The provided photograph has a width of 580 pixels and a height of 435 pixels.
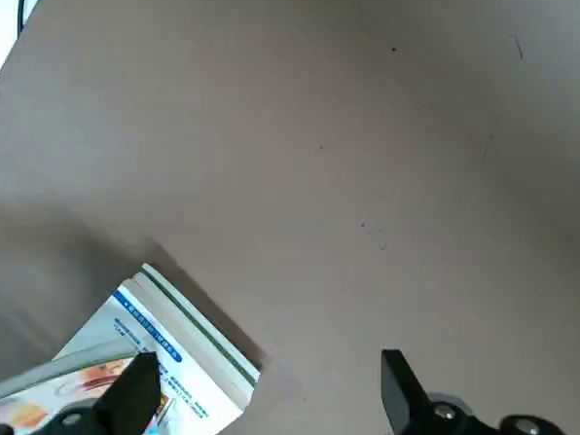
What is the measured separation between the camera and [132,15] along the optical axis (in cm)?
35.8

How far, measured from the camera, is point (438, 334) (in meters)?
0.356

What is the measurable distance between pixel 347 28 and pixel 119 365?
376 mm

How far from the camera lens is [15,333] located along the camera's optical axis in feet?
1.477

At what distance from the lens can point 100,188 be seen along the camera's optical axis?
0.396m

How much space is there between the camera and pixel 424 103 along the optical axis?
32.3 centimetres

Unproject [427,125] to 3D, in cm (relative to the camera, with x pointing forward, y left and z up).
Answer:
(32.5, -11.9, 8.0)

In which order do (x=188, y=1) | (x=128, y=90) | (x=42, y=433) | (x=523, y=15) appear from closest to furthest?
(x=42, y=433), (x=523, y=15), (x=188, y=1), (x=128, y=90)

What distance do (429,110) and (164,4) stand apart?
0.854ft

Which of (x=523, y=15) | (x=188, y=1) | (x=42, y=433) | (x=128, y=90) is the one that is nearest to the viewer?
(x=42, y=433)

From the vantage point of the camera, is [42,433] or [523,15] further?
[523,15]

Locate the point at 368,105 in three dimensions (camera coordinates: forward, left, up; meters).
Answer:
(0.332, -0.069, 0.099)

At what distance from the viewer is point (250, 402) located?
0.407 m

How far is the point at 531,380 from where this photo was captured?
34.7cm

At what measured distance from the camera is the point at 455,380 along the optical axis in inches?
14.18

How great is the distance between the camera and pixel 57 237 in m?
0.416

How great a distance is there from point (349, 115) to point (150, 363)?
27.0 cm

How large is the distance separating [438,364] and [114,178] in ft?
1.229

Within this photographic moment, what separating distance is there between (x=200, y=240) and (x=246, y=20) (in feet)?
0.696

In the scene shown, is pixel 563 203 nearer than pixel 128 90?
Yes

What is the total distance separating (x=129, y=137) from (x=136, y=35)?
9.7 centimetres

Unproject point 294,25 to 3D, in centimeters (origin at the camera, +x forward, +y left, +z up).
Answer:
(33.2, -0.4, 16.9)

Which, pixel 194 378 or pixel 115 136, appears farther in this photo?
pixel 115 136
